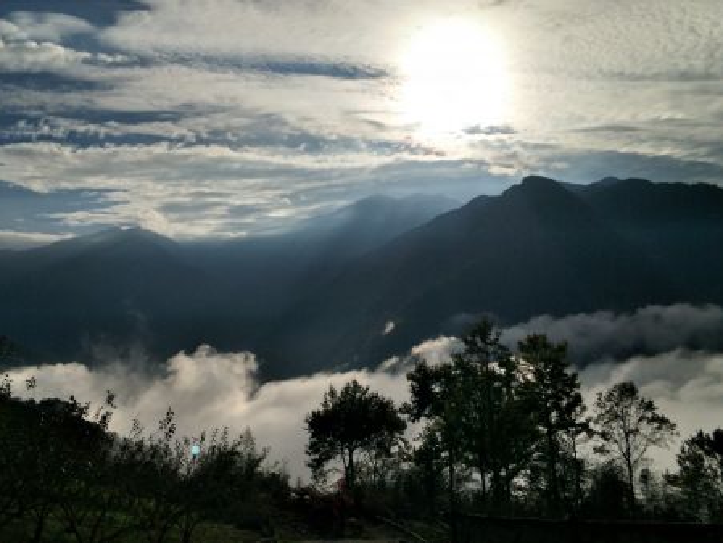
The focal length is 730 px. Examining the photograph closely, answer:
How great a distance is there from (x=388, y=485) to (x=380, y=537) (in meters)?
35.5

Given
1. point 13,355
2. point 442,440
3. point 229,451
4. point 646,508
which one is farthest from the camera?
point 646,508

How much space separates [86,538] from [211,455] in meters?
5.23

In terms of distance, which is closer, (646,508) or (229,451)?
(229,451)

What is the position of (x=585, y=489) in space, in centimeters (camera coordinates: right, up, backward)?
(2181, -2123, -7256)

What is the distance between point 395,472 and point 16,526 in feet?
186

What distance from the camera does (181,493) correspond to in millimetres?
23560

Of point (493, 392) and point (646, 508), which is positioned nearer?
point (493, 392)

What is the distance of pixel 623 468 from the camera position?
7573cm

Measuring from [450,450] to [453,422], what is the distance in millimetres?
3848

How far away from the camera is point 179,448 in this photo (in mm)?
24114

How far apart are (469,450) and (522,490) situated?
861cm

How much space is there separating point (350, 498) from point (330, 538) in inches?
229

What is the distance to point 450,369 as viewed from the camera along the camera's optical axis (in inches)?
2614

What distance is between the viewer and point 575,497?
62.1 m

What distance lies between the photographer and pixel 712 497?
63.8 m

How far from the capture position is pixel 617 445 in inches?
2725

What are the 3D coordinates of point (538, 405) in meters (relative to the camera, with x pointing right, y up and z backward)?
(14.39, -10.89, -60.35)

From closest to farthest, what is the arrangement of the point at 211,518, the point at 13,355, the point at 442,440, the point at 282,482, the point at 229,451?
the point at 13,355 → the point at 229,451 → the point at 211,518 → the point at 282,482 → the point at 442,440

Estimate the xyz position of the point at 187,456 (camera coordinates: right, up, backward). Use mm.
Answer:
(-5716, -6087, -23802)

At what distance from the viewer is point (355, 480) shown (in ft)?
199

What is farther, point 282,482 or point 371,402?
point 371,402

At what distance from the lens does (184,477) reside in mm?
23395
